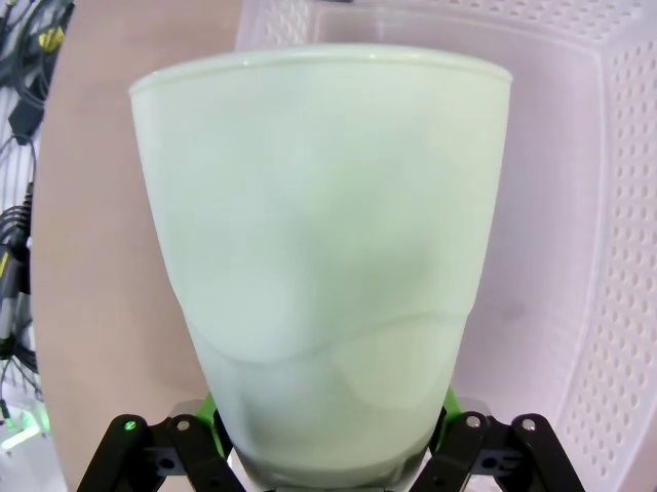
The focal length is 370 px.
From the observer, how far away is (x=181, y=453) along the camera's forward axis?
8.1cm

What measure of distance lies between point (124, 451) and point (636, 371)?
0.726 ft

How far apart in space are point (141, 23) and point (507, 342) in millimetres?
325

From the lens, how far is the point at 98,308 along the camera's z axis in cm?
22.7

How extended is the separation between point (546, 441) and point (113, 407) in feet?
0.92

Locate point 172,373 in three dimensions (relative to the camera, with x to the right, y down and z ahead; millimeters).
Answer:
(-106, 76, 227)

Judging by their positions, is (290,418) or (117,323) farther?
(117,323)

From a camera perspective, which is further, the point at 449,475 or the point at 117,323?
the point at 117,323

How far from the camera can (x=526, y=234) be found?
198 millimetres

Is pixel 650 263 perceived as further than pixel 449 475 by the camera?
Yes

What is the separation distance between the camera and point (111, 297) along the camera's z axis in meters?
0.23

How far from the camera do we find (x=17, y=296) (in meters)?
0.36

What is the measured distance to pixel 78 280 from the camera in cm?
22.6

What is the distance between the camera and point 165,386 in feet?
0.75

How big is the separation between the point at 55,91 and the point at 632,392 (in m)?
0.43

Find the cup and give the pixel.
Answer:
[323,246]

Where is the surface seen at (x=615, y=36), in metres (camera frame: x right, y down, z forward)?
(0.173, -0.137, 0.148)

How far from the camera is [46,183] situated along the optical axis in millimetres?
220
